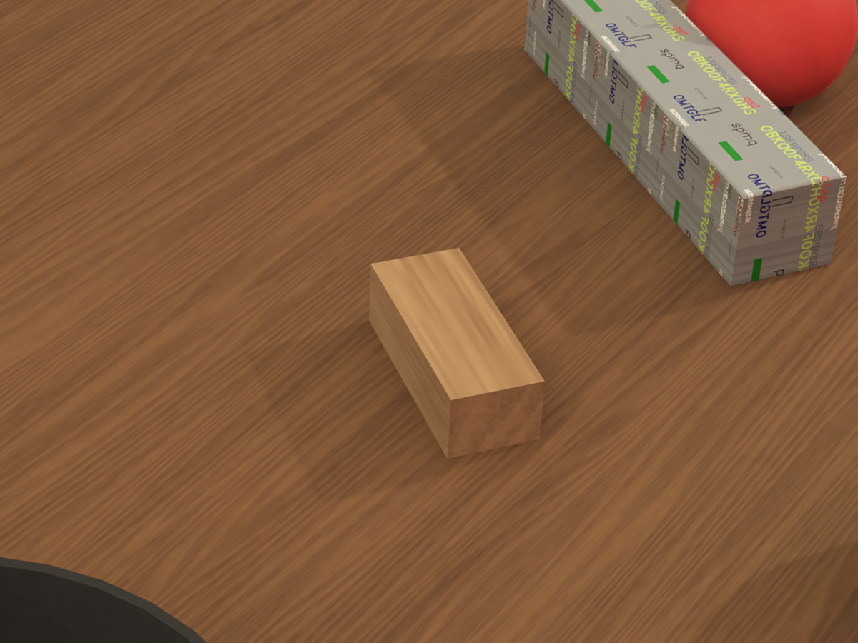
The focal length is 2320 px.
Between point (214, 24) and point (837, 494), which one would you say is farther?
point (214, 24)

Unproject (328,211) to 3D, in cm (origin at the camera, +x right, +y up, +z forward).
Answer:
(-3.8, 4.2, 88.2)

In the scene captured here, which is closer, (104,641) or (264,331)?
(104,641)

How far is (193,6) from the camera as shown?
1001 mm

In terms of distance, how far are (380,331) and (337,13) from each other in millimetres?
232

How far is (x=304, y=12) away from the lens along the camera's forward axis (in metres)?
1.00

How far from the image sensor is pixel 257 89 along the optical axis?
94.9cm

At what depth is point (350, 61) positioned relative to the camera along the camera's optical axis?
0.97m

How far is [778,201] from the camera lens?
2.744ft

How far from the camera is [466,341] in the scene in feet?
2.56

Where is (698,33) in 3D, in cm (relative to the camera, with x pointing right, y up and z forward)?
(10.7, 11.4, 92.0)

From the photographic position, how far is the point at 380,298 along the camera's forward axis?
31.88 inches

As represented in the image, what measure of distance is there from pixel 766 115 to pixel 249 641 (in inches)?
12.05

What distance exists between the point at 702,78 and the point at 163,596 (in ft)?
1.03

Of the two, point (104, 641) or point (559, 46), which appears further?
point (559, 46)

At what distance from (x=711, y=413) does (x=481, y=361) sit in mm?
85

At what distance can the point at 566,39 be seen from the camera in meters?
0.94

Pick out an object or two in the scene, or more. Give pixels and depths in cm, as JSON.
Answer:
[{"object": "box", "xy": [693, 133], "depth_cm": 86.1}]
